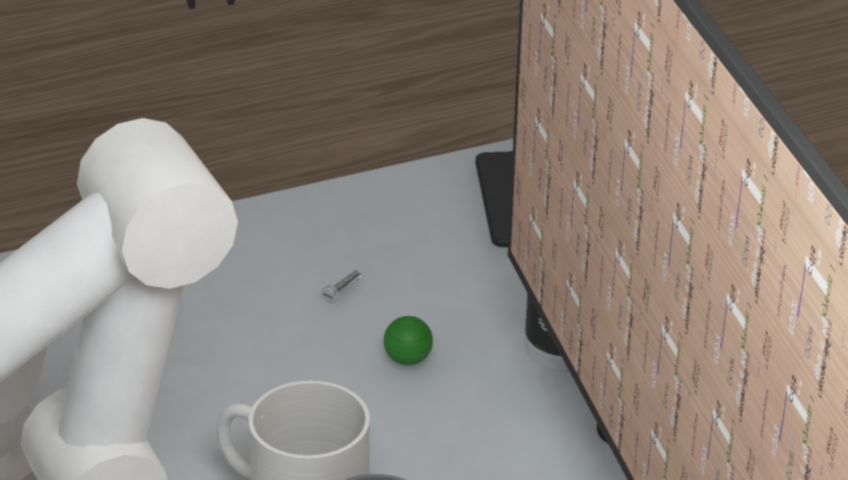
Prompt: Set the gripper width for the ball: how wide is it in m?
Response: 0.04 m

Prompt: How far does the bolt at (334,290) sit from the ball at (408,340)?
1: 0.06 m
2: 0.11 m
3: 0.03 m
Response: 2

